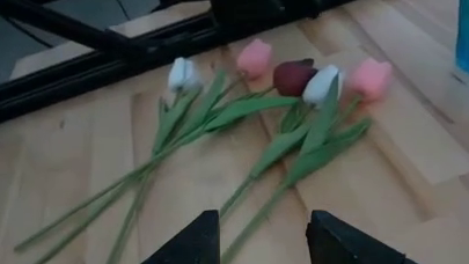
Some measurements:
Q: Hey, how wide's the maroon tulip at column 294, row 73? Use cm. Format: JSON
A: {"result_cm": 3.7}
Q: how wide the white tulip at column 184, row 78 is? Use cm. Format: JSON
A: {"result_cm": 3.4}
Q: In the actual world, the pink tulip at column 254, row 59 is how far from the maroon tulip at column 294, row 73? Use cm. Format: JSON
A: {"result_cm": 6.4}
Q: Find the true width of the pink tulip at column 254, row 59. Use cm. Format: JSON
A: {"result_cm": 4.4}
